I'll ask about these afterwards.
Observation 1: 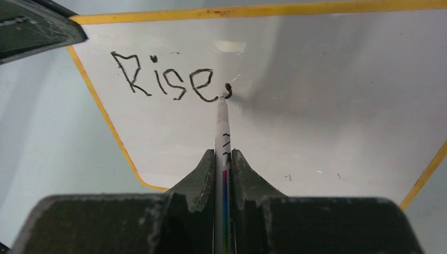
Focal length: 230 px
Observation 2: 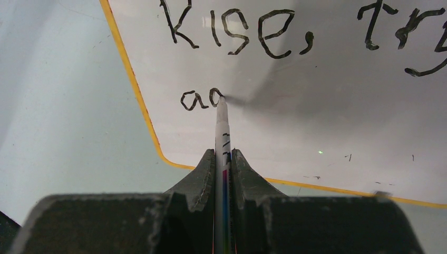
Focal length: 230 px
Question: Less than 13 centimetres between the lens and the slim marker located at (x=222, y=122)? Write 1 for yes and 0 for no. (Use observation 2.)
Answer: 0

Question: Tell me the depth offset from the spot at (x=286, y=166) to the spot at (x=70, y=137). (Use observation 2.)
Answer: 9.2 centimetres.

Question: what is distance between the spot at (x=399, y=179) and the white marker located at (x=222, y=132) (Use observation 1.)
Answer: 17.4 centimetres.

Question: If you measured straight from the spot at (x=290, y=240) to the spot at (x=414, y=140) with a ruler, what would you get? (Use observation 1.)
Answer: 20.0 centimetres.

